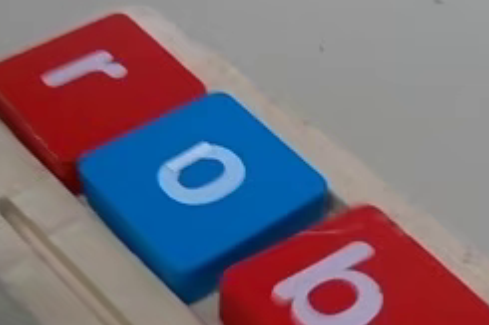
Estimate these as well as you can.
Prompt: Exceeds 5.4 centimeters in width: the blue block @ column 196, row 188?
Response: No

